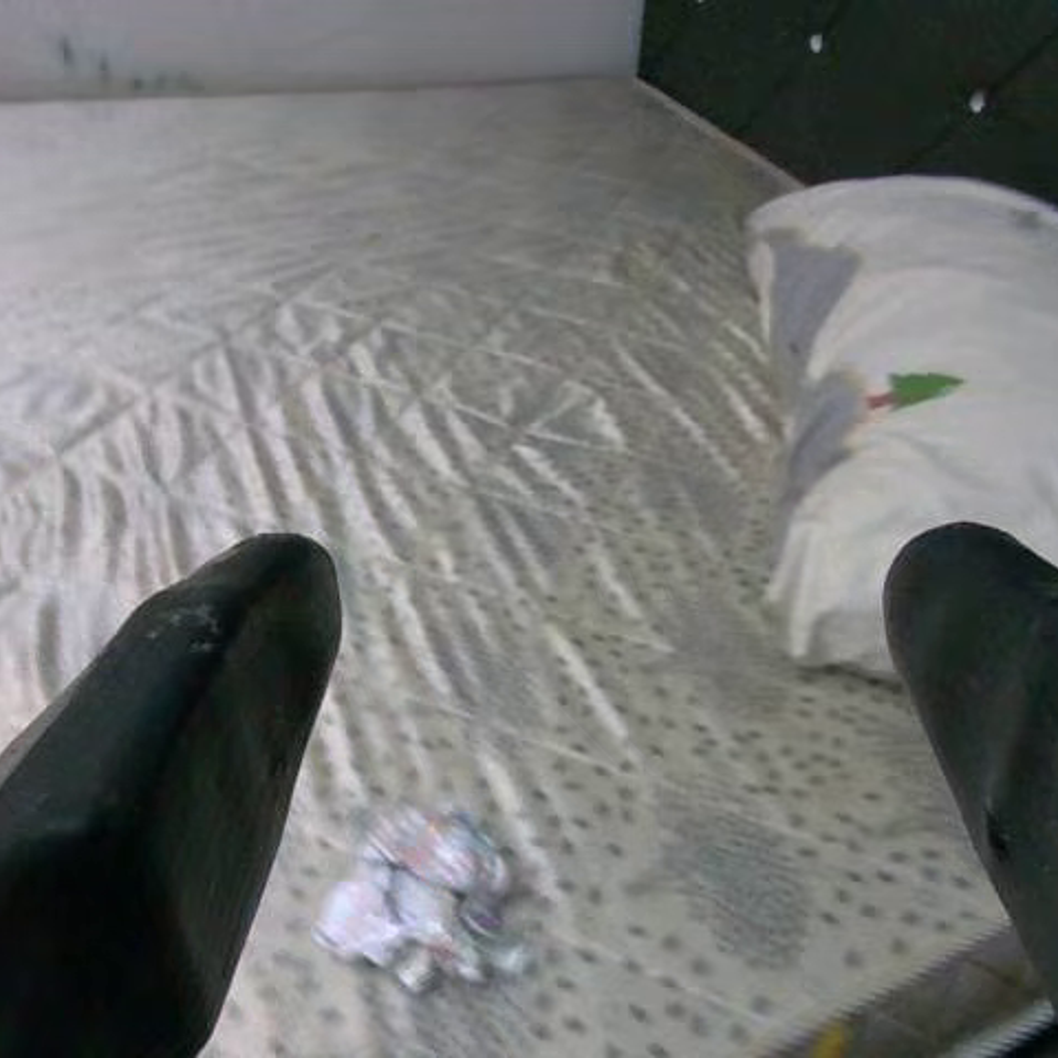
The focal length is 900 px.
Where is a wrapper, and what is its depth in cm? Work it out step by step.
Pixel: (415, 922)
Edges: (318, 921), (510, 880)
Size in pixels = sqrt((510 - 318)**2 + (921 - 880)**2) = 196 px
Physical size ~ 9.1 cm
Depth = focal length * physical size / size in pixels = 900 * 9.1 / 196 = 41.8 cm
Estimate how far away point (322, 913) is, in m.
0.43
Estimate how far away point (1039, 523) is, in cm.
50.6
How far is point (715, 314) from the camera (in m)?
0.90
